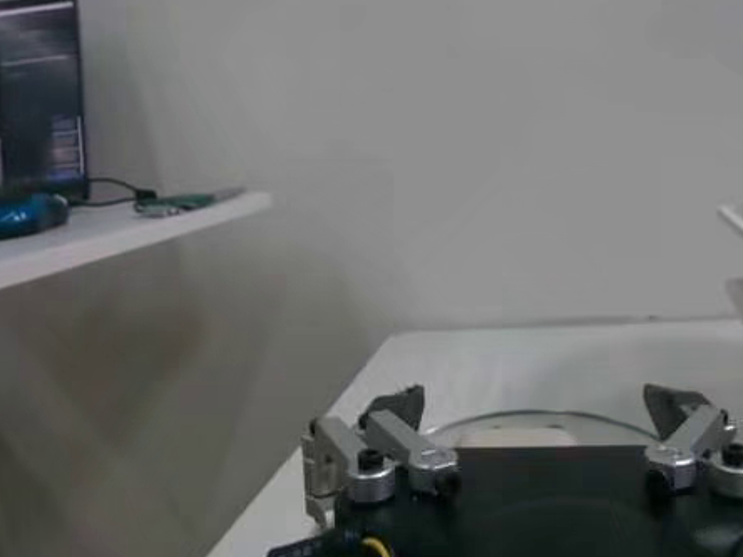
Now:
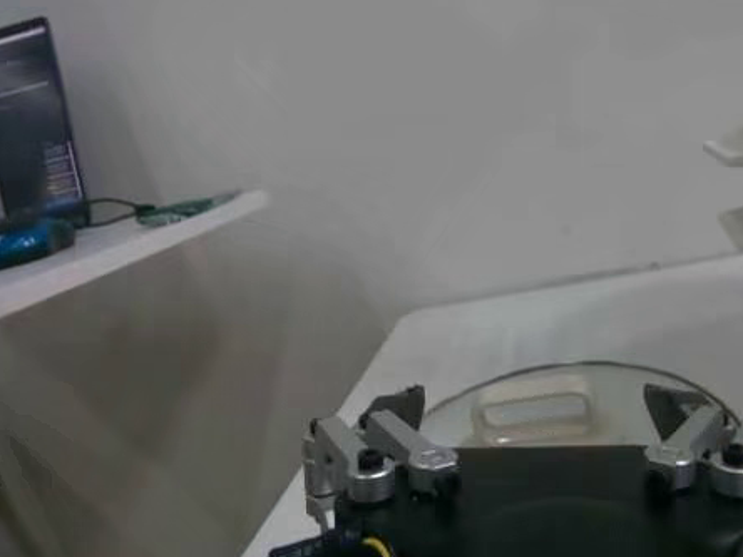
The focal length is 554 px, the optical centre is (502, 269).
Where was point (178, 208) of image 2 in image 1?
[178, 200]
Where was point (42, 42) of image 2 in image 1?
[69, 16]
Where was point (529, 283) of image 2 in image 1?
[523, 319]
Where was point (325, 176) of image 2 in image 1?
[332, 185]
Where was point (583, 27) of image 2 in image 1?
[609, 73]
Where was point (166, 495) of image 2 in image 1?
[123, 487]
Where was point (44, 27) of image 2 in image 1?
[72, 2]
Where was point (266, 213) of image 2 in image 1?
[268, 214]
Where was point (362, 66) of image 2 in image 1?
[384, 81]
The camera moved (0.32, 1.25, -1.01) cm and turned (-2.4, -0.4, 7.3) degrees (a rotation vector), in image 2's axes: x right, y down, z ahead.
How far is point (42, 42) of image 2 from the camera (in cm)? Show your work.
Match in image 1: (69, 16)
Lens distortion: small
Without the rotation = (69, 16) rotated by (2.4, 0.4, -7.3) degrees = (37, 47)
Disparity in x = 37 - 42 = -5 px, too small to triangulate
Depth ~ 67.8 cm
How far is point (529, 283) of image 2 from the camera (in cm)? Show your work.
Match in image 1: (523, 319)
Lens distortion: small
Without the rotation = (523, 319) rotated by (2.4, 0.4, -7.3) degrees = (531, 292)
Disparity in y = 292 - 283 = 9 px, too small to triangulate
Depth ~ 76.2 cm
